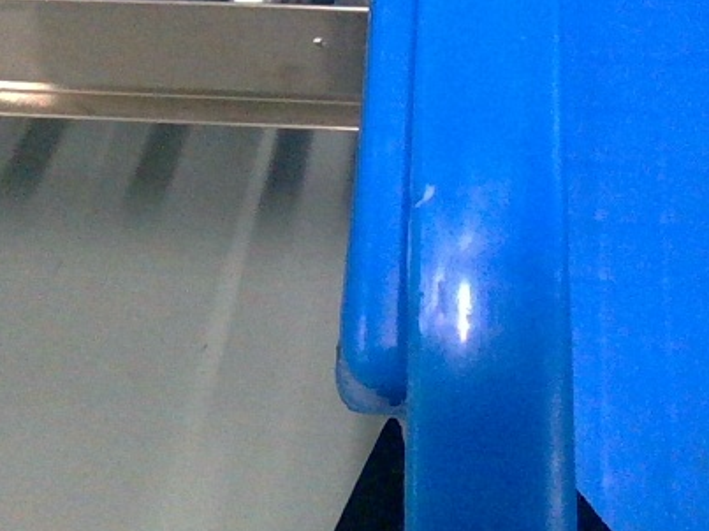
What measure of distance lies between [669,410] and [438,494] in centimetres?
17.5

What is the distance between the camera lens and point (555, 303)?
66 millimetres

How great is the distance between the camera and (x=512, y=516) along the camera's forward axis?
0.062 metres

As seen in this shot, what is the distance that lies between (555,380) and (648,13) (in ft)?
0.742

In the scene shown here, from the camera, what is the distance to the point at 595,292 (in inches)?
8.84

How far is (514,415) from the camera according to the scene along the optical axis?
0.210 feet

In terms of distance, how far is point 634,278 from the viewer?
22.5 cm

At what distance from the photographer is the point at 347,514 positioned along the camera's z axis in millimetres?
69

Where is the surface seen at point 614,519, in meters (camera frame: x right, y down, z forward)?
(0.076, 0.074, 0.203)

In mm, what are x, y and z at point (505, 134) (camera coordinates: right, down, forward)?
(15, -13, 69)

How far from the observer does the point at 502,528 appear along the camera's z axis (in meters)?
0.061

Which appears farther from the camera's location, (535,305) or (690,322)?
(690,322)

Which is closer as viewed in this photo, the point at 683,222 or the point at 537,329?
the point at 537,329

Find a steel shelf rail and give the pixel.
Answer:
(81, 64)

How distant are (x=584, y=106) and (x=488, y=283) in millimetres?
195

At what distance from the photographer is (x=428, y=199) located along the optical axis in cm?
6.8
